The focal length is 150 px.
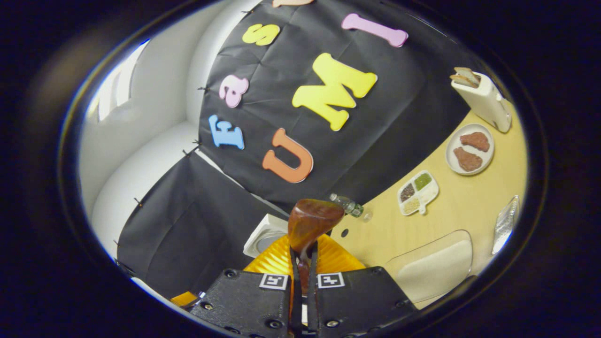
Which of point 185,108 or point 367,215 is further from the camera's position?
point 185,108

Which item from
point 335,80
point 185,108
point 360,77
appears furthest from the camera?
point 185,108

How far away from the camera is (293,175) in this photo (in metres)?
0.953

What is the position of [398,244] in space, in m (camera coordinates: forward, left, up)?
(0.356, -0.311, -0.265)

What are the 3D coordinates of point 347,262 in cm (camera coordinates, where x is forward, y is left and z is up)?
(8.3, -3.2, -7.1)

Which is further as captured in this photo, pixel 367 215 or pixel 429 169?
pixel 367 215

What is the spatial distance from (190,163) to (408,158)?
1644 mm

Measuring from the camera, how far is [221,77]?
77.4 centimetres

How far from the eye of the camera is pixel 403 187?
51.0cm

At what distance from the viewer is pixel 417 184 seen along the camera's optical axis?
0.438 meters

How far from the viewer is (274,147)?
2.974 ft

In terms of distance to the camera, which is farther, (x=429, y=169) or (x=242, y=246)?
(x=242, y=246)

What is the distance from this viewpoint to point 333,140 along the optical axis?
725mm

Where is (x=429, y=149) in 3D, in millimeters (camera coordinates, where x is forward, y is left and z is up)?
(499, -588, 114)

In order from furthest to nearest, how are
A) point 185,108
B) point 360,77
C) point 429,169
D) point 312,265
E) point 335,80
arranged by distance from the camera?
1. point 185,108
2. point 335,80
3. point 360,77
4. point 429,169
5. point 312,265

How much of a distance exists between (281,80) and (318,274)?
86.8 centimetres

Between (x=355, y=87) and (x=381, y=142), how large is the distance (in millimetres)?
311

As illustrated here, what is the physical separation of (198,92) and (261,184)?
167.8cm

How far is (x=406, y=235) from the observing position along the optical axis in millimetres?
353

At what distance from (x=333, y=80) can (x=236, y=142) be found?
797 mm

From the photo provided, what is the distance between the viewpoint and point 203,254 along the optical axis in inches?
33.05

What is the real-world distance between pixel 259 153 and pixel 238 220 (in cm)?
58.2

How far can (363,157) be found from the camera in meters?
0.690
